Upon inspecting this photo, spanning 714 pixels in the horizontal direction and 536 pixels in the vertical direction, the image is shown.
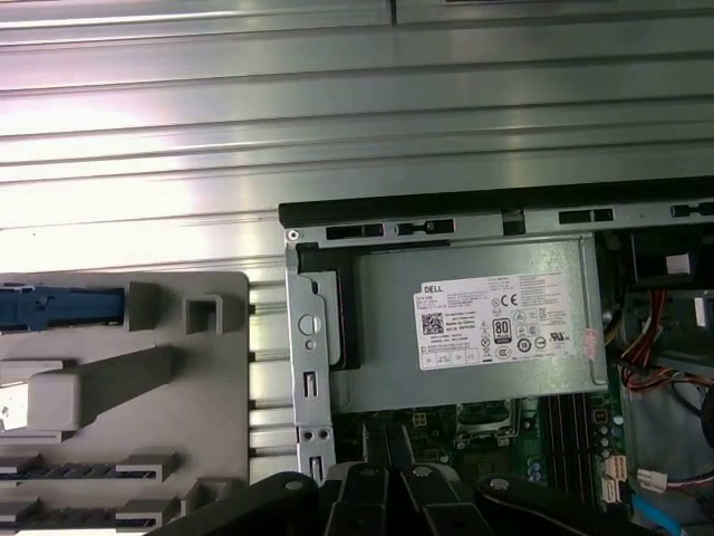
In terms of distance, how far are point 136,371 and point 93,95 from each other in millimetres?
247

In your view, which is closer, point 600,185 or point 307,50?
point 600,185

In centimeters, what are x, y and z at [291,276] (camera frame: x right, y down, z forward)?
(-3.0, 0.1, 20.1)

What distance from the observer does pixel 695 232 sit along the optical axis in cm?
22.3

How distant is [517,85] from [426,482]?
0.38 m

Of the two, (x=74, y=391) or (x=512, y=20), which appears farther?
(x=512, y=20)

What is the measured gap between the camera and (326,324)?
0.20 m

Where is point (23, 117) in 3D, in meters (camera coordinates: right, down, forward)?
(-0.287, -0.135, 0.376)

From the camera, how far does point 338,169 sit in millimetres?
379

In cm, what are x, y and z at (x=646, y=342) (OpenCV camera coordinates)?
(21.0, 5.0, 31.7)

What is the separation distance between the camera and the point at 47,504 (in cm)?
35.3

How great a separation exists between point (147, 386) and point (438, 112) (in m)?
0.32

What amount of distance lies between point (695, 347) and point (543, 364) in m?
0.23

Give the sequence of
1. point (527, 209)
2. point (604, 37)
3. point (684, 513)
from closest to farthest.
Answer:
point (527, 209)
point (684, 513)
point (604, 37)

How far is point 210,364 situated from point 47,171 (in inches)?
8.58

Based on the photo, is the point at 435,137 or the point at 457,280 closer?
the point at 457,280

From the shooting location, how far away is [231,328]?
1.151 feet

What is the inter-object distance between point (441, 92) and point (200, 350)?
0.30 m

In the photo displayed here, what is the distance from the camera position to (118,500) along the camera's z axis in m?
0.35

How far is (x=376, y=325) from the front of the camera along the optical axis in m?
0.21

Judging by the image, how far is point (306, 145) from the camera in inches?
14.96

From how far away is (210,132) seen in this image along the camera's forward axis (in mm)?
379

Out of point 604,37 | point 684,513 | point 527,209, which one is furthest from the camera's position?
point 604,37
